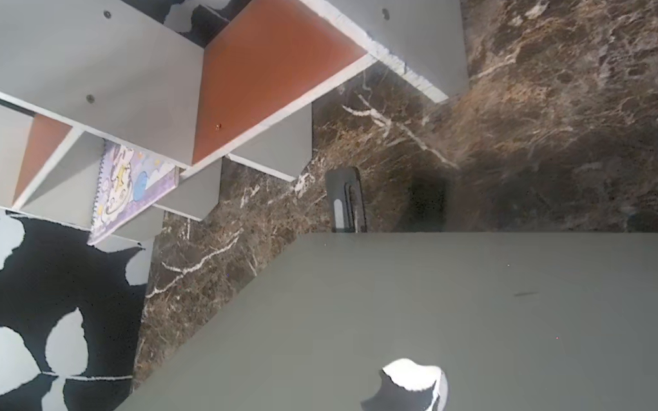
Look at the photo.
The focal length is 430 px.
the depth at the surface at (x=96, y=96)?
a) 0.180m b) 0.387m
b
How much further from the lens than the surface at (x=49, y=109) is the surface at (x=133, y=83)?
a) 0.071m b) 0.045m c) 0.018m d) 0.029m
a
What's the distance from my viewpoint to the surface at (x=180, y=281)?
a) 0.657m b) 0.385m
a
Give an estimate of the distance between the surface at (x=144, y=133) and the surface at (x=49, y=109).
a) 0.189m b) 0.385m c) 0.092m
c
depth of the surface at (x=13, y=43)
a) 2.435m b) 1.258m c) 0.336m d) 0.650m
c
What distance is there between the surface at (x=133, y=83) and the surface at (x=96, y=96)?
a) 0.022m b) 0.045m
b
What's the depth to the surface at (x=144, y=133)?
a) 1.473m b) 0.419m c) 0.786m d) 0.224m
b
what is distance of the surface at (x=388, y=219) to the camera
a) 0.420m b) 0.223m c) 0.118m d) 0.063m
a
